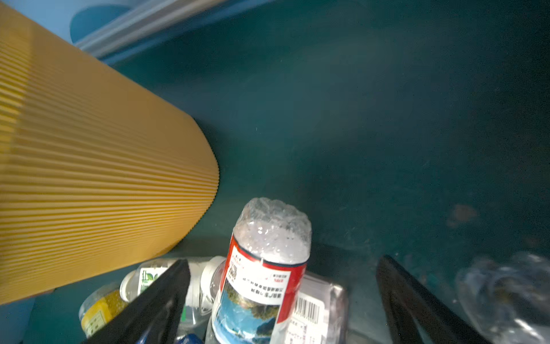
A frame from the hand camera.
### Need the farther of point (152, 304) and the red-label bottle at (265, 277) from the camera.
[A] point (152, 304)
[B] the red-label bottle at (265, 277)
B

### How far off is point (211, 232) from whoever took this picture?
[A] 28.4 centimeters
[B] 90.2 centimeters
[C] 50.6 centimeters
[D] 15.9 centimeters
A

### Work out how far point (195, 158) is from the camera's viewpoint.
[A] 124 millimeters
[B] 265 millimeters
B

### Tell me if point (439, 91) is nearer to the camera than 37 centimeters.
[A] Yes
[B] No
A

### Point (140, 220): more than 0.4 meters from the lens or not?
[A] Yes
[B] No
B

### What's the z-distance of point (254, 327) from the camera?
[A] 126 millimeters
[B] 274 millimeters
A

